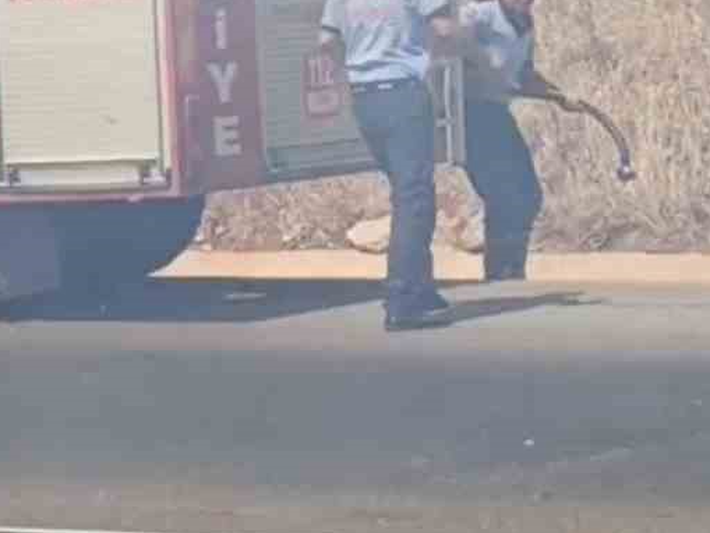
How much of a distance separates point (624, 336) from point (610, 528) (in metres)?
3.75

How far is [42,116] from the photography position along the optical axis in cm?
1311

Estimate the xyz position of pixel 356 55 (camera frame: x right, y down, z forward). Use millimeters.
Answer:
(6, -877, 12568)

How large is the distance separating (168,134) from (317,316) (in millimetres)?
1014

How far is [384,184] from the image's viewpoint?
55.1 ft

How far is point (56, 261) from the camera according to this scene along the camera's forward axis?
45.3 feet

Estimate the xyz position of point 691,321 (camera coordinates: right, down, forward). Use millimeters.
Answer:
(1347, 220, 12208)

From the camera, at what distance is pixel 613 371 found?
11.0m

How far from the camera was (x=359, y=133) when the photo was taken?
13.8 meters

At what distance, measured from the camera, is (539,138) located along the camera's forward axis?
17203 millimetres

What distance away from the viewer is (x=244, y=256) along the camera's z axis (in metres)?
16.4

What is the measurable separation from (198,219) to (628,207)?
240 cm

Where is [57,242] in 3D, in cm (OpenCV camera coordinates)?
(-139, -11, 1412)

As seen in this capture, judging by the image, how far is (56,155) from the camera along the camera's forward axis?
1310cm

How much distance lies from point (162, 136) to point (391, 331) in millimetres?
1406

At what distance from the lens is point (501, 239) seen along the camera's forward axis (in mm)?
14250

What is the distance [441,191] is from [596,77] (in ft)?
6.60

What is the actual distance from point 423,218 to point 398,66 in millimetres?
647
